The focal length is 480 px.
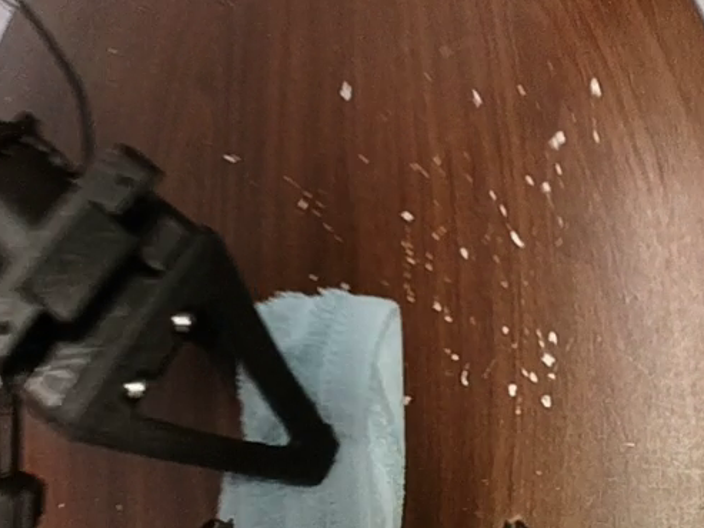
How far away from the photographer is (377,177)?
0.679 feet

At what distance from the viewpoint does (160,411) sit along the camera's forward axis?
218mm

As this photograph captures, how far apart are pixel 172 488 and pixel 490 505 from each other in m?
0.149

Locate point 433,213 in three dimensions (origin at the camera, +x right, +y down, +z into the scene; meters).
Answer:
(0.033, -0.021, 0.193)

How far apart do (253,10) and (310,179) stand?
142 millimetres

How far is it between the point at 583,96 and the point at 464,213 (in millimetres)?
75

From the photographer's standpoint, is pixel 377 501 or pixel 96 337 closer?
pixel 96 337

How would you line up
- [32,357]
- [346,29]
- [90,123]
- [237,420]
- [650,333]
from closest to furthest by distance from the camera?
1. [32,357]
2. [650,333]
3. [237,420]
4. [346,29]
5. [90,123]

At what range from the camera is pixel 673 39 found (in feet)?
0.565

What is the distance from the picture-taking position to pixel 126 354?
0.105 m

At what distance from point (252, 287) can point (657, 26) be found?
0.229 metres

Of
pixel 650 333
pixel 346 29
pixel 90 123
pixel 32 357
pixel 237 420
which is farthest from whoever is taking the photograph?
pixel 90 123

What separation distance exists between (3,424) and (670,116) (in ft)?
0.873

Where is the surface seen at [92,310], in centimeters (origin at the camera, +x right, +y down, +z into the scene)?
(-6.3, 1.0, 10.4)

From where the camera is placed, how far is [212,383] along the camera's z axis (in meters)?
0.210

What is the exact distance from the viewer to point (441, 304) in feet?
0.596

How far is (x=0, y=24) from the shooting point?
529 mm

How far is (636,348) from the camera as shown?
0.150 metres

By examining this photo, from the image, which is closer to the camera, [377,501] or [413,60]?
[377,501]

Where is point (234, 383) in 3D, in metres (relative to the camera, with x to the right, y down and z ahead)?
(-0.052, 0.052, 0.203)

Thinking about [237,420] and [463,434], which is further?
[237,420]

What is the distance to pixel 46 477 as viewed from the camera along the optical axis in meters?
0.241

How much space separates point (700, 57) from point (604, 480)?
186 millimetres
